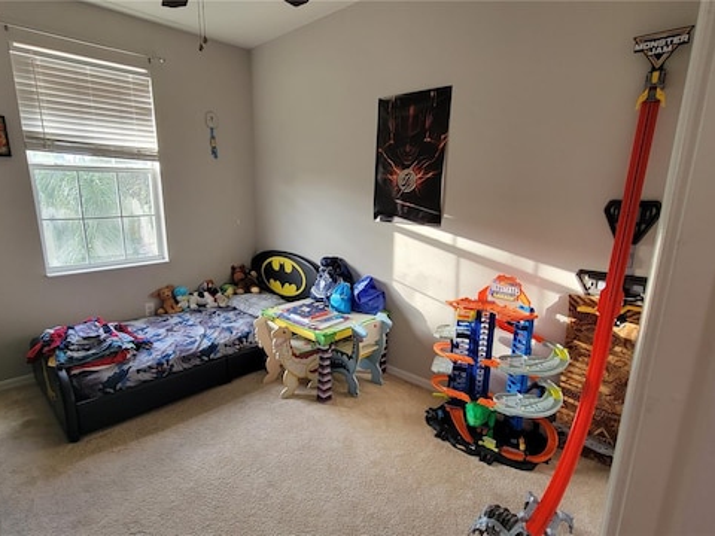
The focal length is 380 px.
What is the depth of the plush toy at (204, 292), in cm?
335.4
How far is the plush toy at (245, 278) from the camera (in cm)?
366.2
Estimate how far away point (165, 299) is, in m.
3.242
